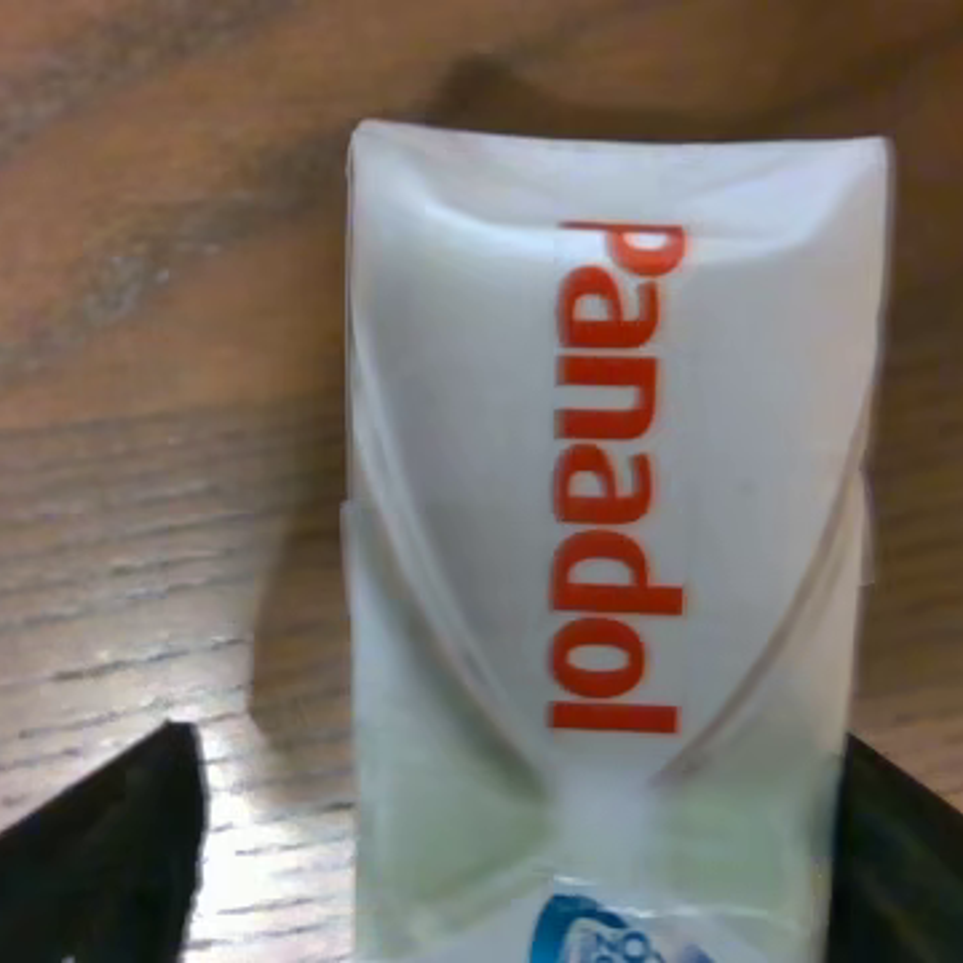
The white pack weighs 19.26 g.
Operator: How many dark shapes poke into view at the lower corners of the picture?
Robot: Two, one on each side
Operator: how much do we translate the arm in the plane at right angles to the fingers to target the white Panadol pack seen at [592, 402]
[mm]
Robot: 8 mm right and 46 mm up in the end effector's frame.
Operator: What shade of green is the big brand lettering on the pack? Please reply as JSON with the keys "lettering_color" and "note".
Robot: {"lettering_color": "red", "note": "The big brand lettering is red, not green."}
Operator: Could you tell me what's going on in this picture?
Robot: A shiny white pack with "Panadol" printed down it in red lies on a brown wood-grain surface. Part of a blue logo shows at the bottom edge, and dark, blurry shapes that look like gripper fingers appear in the lower corners. Light glints off the surface at the lower left.
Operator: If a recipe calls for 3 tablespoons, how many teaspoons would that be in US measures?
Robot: Three US tablespoons equal 9 teaspoons.
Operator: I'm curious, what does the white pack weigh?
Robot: 19.26 g
